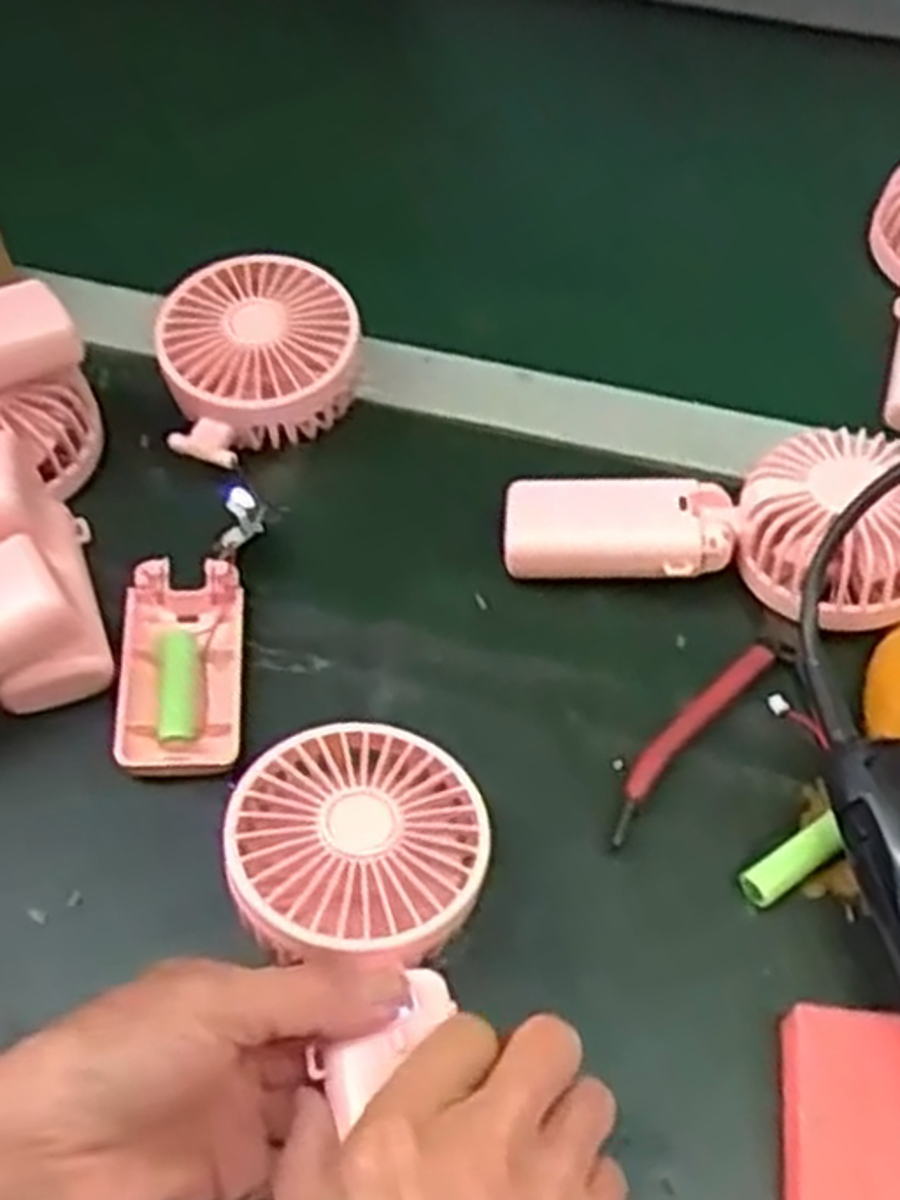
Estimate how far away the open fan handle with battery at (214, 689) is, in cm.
50.7
